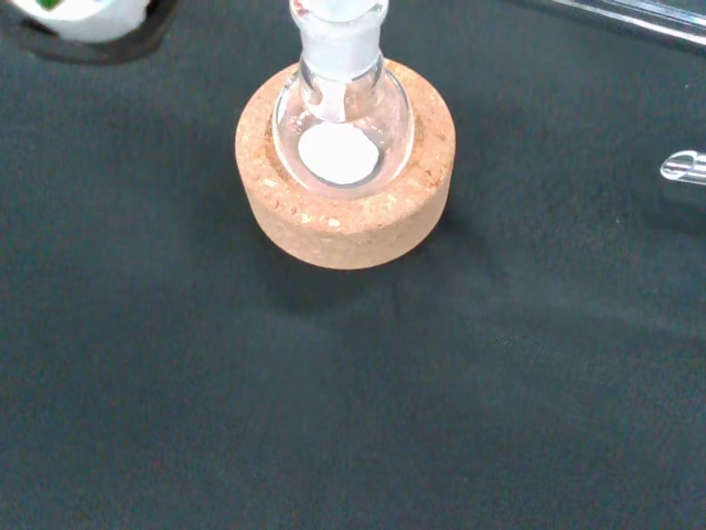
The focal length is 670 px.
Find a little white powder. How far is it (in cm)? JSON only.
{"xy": [339, 152], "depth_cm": 22.9}
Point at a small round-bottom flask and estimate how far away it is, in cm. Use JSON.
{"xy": [343, 122], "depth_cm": 22.1}
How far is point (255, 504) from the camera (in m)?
0.21
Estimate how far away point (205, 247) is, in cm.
25.5
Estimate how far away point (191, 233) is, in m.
0.26
